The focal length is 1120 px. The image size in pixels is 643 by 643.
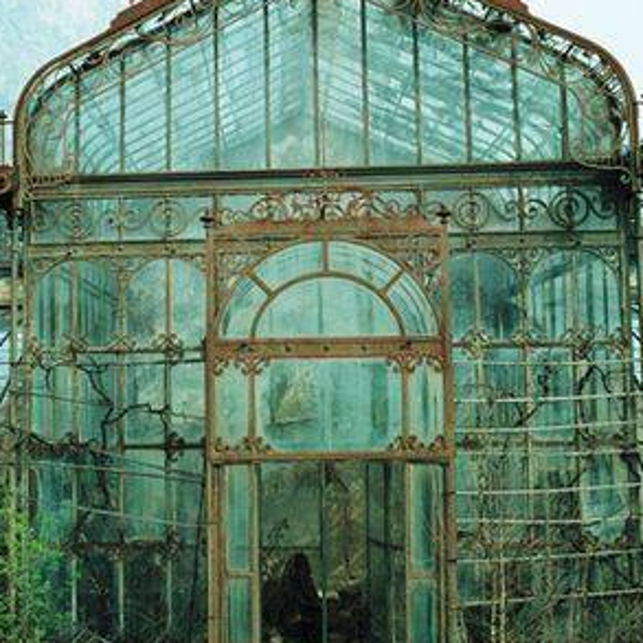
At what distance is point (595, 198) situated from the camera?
13.1m

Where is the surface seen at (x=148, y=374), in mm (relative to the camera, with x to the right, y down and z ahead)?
(-1973, 599, 12695)

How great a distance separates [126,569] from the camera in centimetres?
1247

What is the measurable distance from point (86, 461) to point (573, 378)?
5.54 meters

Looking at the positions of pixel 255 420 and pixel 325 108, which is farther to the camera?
pixel 325 108

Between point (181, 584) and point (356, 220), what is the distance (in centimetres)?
454

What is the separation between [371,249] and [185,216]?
252 centimetres

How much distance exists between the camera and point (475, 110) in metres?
13.1

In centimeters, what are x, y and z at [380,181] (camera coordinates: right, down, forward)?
(67, -161, 1301)

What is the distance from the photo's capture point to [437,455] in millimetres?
10966

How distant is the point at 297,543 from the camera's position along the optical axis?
45.6 feet

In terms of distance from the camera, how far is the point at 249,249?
11218mm

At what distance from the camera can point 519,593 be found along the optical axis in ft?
40.9

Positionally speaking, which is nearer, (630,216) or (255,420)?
(255,420)

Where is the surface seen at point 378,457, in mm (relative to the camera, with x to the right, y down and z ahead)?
(541, 1314, 11047)

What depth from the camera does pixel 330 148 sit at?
13138 millimetres

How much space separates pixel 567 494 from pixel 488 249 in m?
2.87

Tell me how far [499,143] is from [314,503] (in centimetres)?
486

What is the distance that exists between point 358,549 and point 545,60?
7658mm

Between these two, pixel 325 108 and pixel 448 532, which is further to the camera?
pixel 325 108

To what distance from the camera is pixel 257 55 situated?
43.1ft
